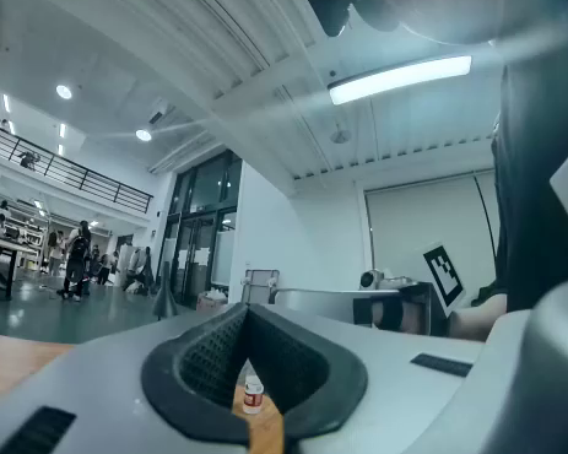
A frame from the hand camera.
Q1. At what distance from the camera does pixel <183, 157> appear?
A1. Approximately 466.6 centimeters.

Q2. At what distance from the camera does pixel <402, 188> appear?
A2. Approximately 280.7 centimeters.

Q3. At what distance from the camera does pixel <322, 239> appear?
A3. Approximately 294.0 centimeters.

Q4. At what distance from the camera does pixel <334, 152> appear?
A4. Approximately 260.2 centimeters.

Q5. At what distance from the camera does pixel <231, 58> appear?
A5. Approximately 118.1 centimeters.

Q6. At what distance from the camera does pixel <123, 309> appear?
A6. Approximately 250.4 centimeters.

